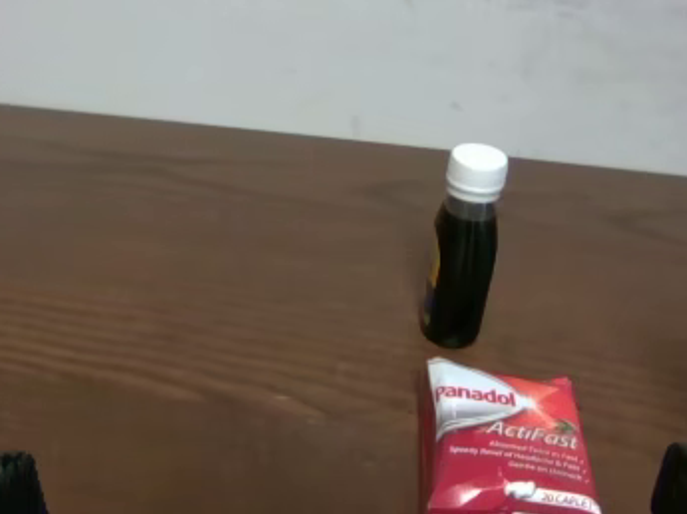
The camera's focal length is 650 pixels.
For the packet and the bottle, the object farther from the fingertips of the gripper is the bottle.
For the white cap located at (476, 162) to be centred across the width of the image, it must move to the left.
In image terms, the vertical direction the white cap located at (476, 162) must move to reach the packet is down.
